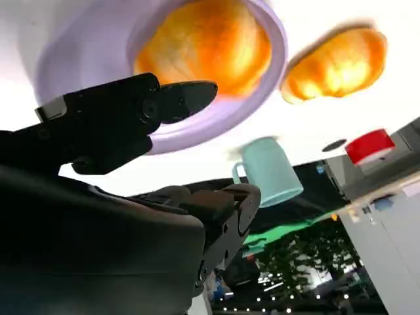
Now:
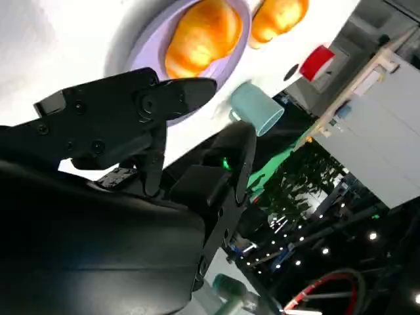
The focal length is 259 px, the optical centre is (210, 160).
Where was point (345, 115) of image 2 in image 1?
[383, 209]
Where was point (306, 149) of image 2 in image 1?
[328, 223]
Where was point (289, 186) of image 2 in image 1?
[295, 252]
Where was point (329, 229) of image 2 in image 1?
[321, 314]
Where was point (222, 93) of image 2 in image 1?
[230, 139]
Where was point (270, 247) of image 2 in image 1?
[253, 303]
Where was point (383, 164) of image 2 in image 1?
[408, 279]
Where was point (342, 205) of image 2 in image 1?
[346, 296]
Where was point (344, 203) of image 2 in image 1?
[348, 295]
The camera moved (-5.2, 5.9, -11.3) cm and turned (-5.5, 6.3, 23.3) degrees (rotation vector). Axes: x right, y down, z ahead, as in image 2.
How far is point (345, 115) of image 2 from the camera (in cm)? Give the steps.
In image 1: (383, 209)
Lens distortion: small
With the camera's turn undone = (383, 209) rotated by (5.5, -6.3, -23.3) degrees = (345, 120)
Parallax in y = 120 - 115 = 5 px, too small to triangulate
Depth by eye: about 213.4 cm
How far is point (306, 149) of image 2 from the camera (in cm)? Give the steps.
In image 1: (328, 223)
Lens distortion: small
With the camera's turn undone = (328, 223) rotated by (5.5, -6.3, -23.3) degrees = (304, 153)
Parallax in y = 153 - 149 = 4 px, too small to triangulate
Depth by eye: about 386.3 cm
